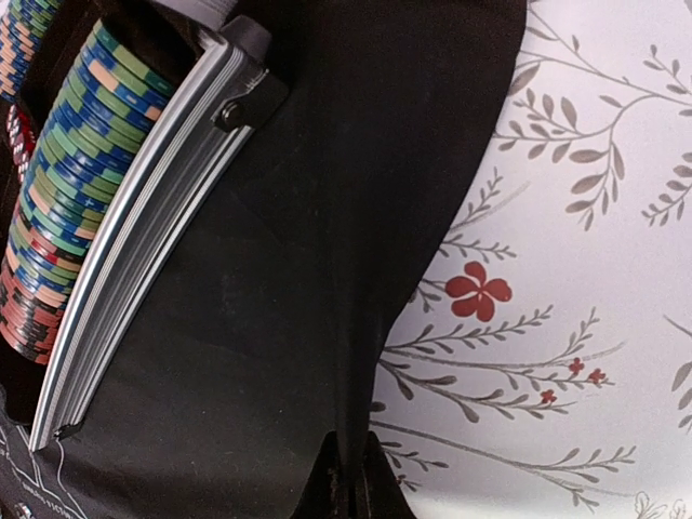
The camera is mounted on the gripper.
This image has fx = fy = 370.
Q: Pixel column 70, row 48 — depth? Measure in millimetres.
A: ~129 millimetres
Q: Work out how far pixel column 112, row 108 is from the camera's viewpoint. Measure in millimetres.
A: ~71 millimetres
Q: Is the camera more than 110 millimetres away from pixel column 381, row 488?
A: nope
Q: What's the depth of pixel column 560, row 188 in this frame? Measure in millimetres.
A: ~74 millimetres
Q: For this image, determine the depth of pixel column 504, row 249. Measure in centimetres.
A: ~7.9 centimetres
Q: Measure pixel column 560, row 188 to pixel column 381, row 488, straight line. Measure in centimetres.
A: ~7.6 centimetres
